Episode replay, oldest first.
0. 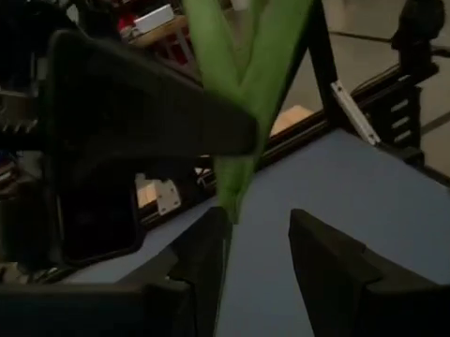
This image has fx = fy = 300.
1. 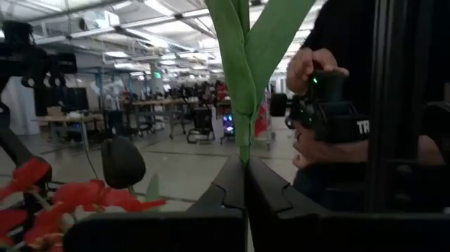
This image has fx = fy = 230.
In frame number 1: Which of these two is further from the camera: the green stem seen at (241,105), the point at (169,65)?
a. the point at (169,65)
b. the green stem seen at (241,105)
a
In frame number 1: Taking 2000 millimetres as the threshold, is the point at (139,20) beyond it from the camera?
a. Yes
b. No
a
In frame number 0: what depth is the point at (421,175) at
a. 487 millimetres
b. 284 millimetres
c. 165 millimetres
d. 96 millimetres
a
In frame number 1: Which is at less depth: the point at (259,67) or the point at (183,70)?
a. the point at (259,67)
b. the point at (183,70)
a
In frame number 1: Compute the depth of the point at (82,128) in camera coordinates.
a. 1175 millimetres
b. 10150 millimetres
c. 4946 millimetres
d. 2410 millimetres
c
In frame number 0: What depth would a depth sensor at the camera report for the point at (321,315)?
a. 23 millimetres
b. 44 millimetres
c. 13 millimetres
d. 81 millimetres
d
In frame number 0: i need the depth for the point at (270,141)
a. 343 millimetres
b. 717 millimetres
b
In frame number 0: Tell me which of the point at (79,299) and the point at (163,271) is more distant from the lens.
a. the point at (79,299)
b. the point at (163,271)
b
